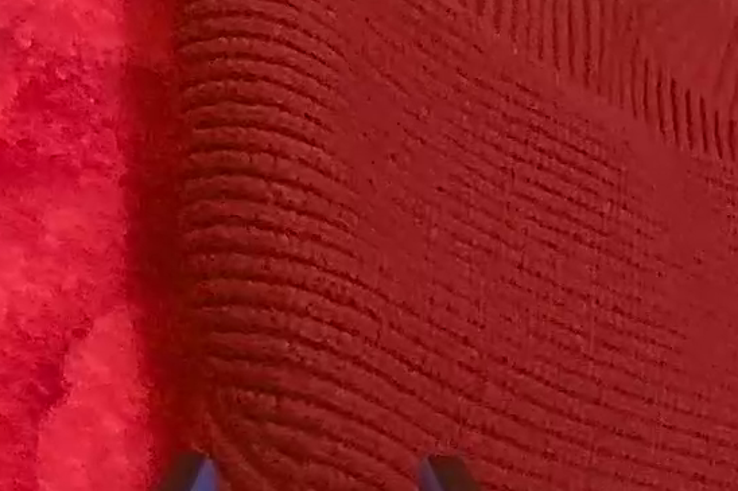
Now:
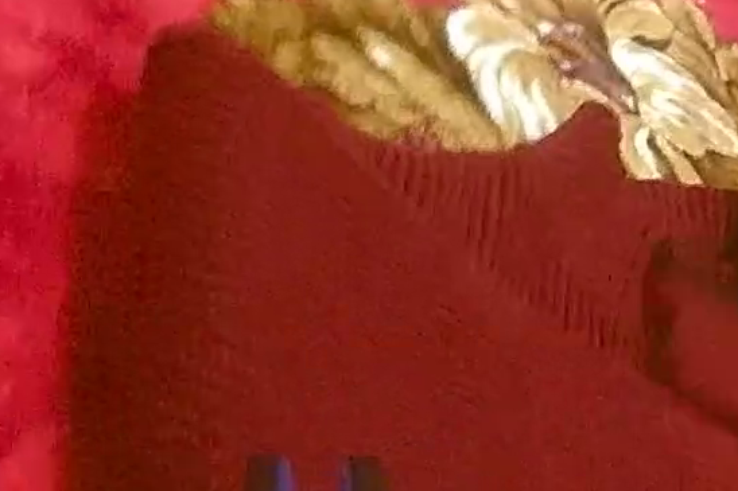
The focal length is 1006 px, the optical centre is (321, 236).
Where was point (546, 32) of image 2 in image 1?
out of view
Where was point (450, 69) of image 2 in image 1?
out of view
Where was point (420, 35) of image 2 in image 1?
out of view
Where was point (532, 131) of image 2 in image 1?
out of view
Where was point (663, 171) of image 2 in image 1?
out of view
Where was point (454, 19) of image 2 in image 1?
out of view
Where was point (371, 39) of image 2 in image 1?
out of view
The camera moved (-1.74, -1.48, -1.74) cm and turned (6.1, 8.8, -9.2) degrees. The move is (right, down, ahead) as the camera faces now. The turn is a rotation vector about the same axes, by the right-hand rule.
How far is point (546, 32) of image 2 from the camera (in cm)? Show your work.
Match in image 1: out of view, so can't triangulate
Depth by eye: about 43.9 cm
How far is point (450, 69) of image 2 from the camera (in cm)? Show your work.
Match in image 1: out of view, so can't triangulate
Depth by eye: about 38.2 cm
